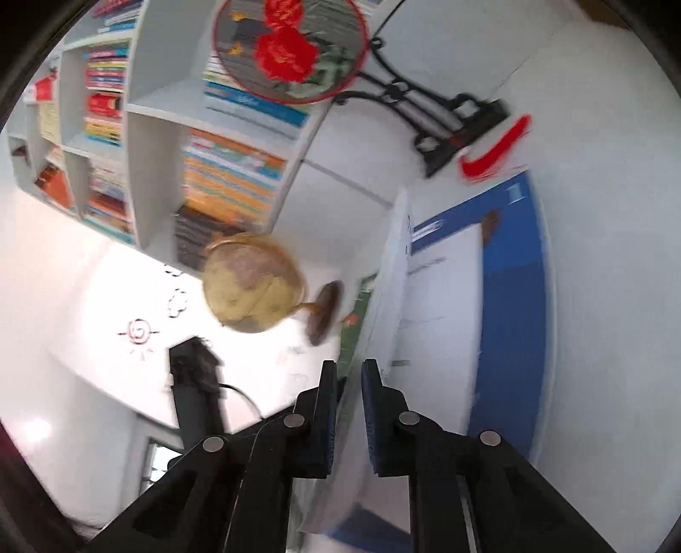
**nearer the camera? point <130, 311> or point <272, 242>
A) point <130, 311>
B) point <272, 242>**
B) point <272, 242>

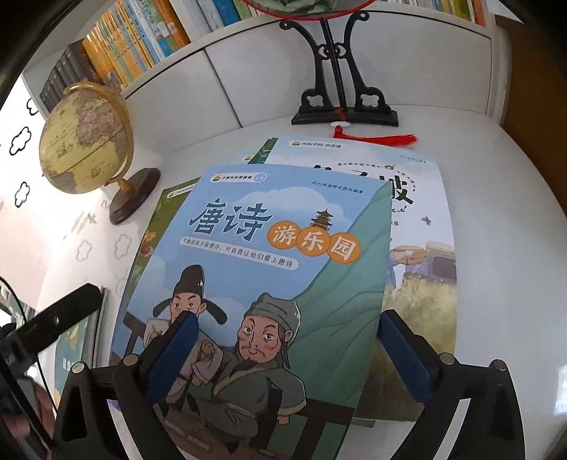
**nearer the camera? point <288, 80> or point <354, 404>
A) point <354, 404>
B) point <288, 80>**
A) point <354, 404>

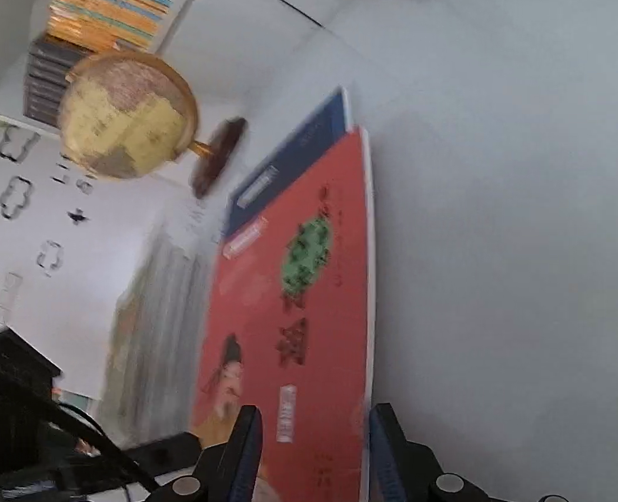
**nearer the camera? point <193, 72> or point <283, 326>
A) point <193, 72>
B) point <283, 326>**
B) point <283, 326>

